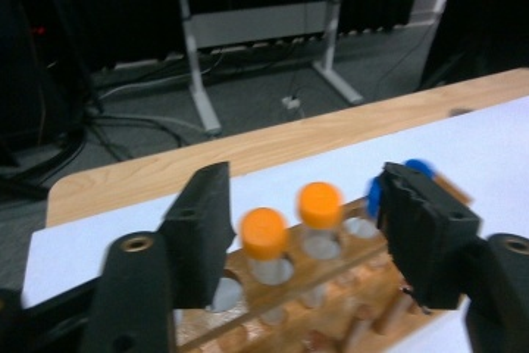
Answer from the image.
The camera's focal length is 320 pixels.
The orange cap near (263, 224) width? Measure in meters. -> I'd estimate 0.019 m.
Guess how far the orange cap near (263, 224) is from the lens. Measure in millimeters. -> Estimated at 134 mm.
